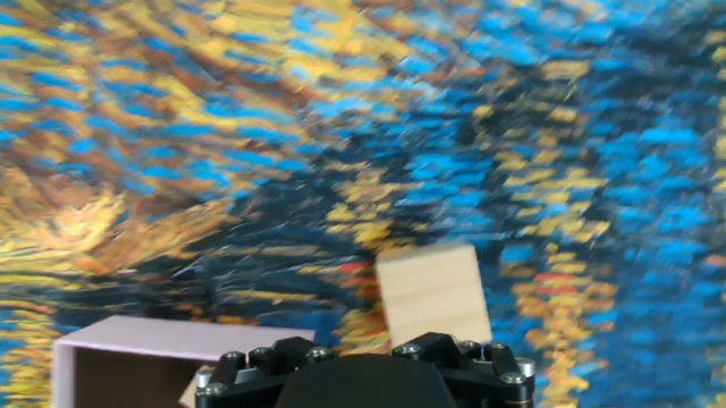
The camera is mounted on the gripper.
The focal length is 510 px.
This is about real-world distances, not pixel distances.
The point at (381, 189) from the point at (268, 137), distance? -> about 9.0 centimeters
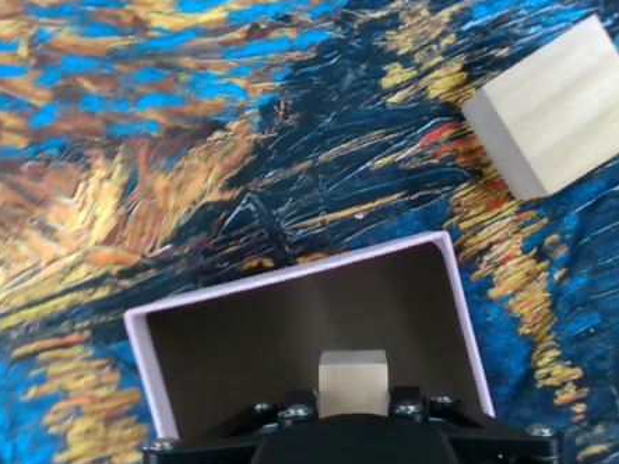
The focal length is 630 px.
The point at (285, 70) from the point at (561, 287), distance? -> about 19.1 centimeters
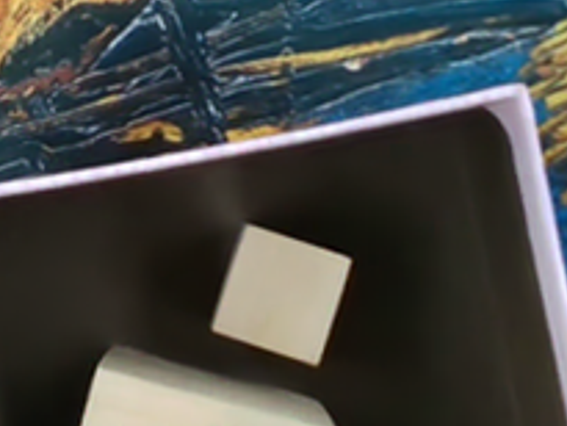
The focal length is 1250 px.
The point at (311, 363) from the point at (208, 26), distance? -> about 10.2 centimeters
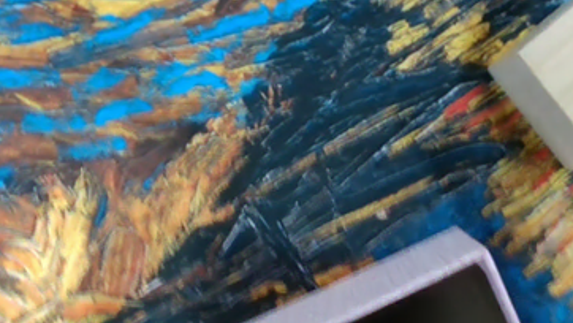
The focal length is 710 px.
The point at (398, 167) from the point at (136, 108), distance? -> about 11.8 centimeters
